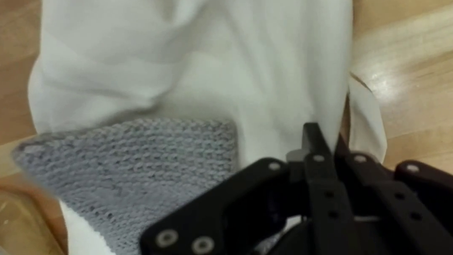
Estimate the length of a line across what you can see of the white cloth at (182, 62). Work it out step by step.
Actual span: about 17.8 cm
Edge pixels: (36, 62), (348, 62)
Span in the image = 348 - 36 = 312 px
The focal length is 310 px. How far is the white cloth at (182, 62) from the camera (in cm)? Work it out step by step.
Depth = focal length * actual span / span in the image = 310 * 17.8 / 312 = 17.7 cm
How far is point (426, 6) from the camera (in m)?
0.176
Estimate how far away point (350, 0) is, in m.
0.160
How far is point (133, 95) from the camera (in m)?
0.197
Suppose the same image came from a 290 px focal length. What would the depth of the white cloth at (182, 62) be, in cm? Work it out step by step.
Depth = focal length * actual span / span in the image = 290 * 17.8 / 312 = 16.5 cm
